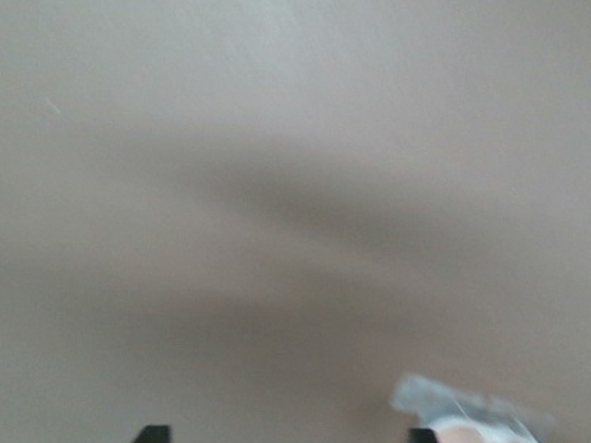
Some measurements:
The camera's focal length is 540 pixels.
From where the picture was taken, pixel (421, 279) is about 39.0 cm away.
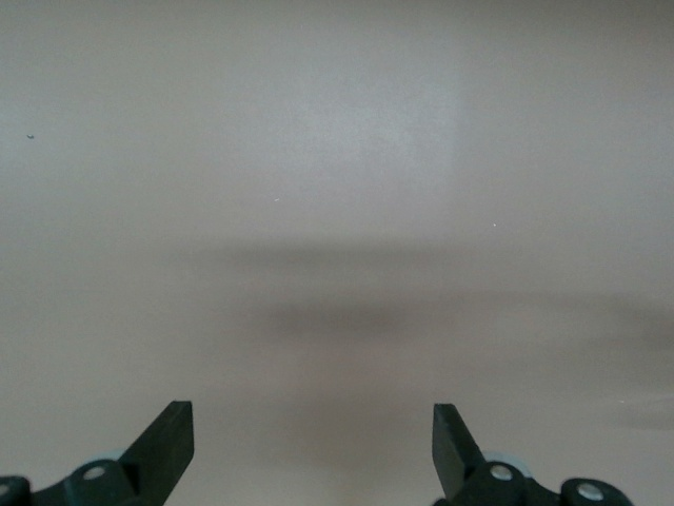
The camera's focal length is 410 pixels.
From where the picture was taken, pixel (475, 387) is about 55.4 cm away.
